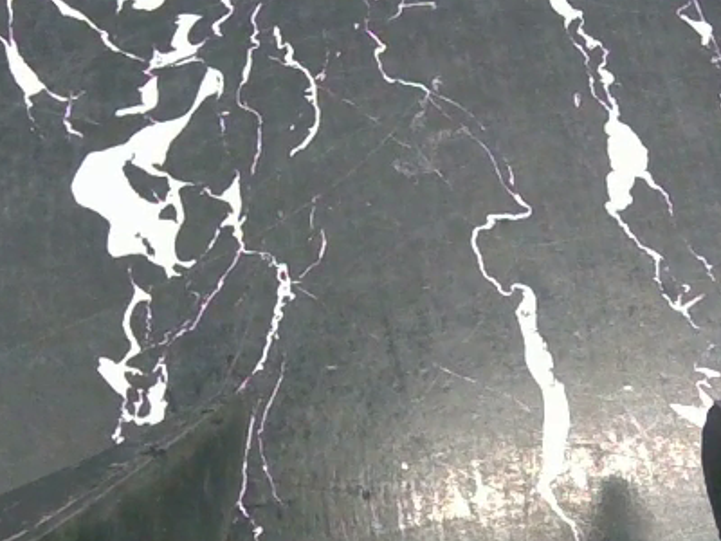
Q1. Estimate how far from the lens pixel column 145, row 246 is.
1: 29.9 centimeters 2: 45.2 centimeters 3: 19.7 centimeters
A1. 3

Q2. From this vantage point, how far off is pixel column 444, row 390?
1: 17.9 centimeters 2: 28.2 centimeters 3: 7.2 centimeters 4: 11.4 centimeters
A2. 1

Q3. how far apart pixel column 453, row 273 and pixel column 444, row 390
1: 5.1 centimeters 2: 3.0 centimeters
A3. 2

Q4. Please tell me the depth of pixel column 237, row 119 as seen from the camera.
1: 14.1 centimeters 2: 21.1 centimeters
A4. 2

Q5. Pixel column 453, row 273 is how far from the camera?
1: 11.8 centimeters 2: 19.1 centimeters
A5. 2

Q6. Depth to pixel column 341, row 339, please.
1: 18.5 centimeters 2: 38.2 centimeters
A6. 1

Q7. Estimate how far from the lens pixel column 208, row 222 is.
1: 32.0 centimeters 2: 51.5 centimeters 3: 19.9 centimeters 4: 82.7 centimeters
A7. 3

